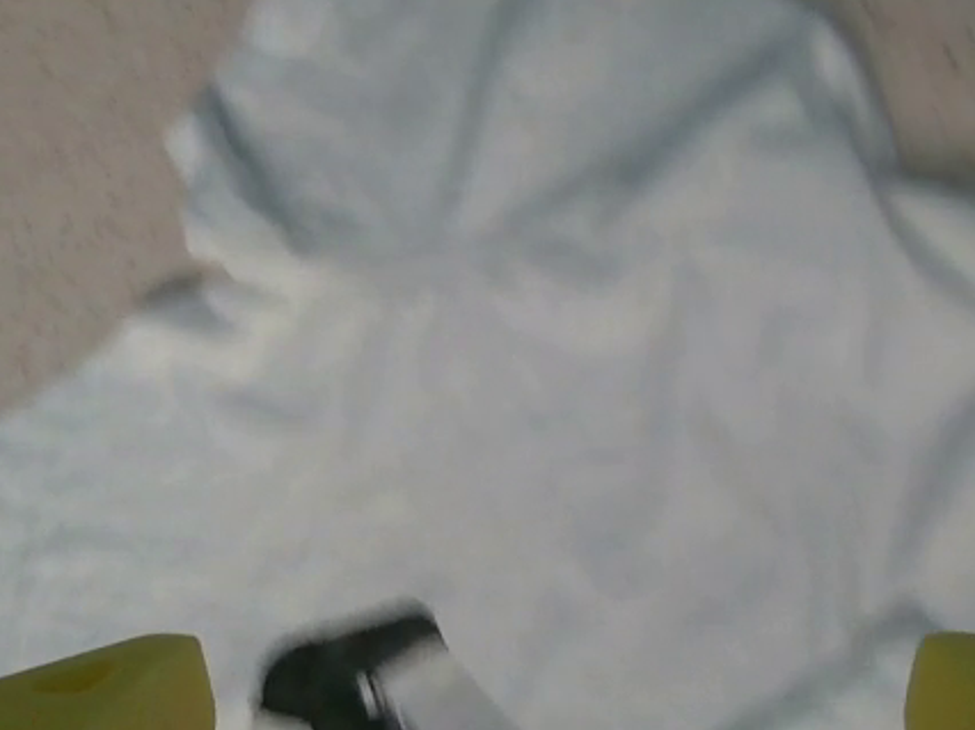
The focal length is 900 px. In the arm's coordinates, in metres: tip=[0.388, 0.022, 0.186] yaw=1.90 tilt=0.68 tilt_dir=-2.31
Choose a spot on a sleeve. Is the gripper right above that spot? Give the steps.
Sleeve: pixel (424, 42)
Where the gripper would land: (776, 537)
Offset right in the picture ≈ -0.111 m
Offset up in the picture ≈ 0.166 m
Picture right, in the arm's axes = (cos(yaw), sin(yaw)) = (cos(1.90), sin(1.90)) = (-0.323, 0.946)
Picture up, in the arm's axes = (-sin(yaw), cos(yaw)) = (-0.946, -0.323)
Move = offset right × picture right + offset up × picture up = -0.111 × (-0.323, 0.946) + 0.166 × (-0.946, -0.323) = (-0.121, -0.159) m
Target = tip + move = (0.388, 0.022) + (-0.121, -0.159) = (0.267, -0.137) m
Length of the move = √((-0.121)² + (-0.159)²) = 0.200 m
Lined up (within 0.02 m)? 0.200 ≥ 0.02, so no
